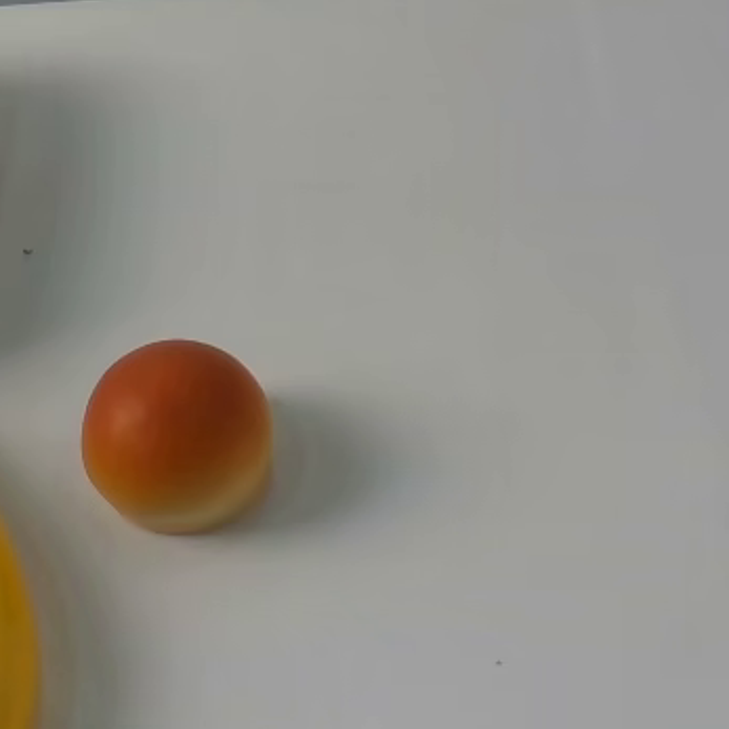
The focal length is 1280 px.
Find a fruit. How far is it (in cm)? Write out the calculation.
Pixel: (177, 431)
Edges: (177, 341), (177, 534)
Size in pixels = 534 - 341 = 193 px
Real size ≈ 6.6 cm
Distance = focal length · real size / size in pixels = 1280 · 6.6 / 193 = 43.8 cm
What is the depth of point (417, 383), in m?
0.482
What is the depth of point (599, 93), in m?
0.587
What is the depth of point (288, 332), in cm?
50.3
